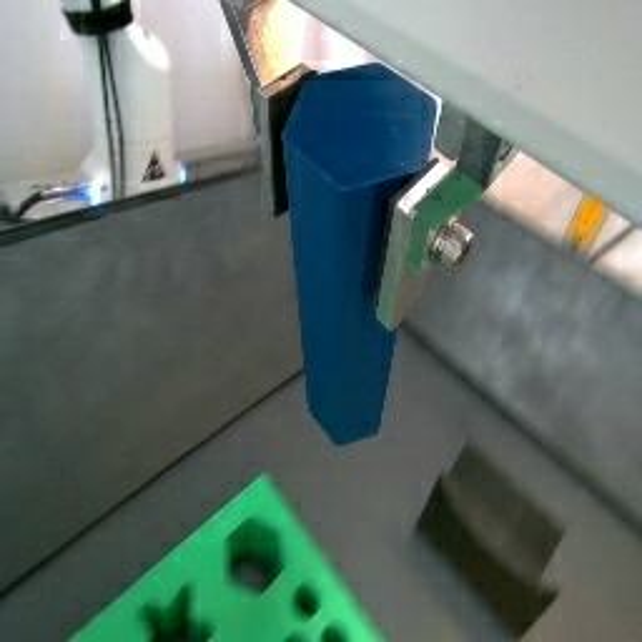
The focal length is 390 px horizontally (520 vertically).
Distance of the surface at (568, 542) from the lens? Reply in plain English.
455 millimeters or so.
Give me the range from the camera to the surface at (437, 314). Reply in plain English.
It's 630 millimeters away.
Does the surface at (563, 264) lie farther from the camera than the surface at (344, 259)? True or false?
true
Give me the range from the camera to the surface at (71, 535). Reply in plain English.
Roughly 356 millimeters from the viewpoint.
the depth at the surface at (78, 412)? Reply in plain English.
It's 367 millimeters away.
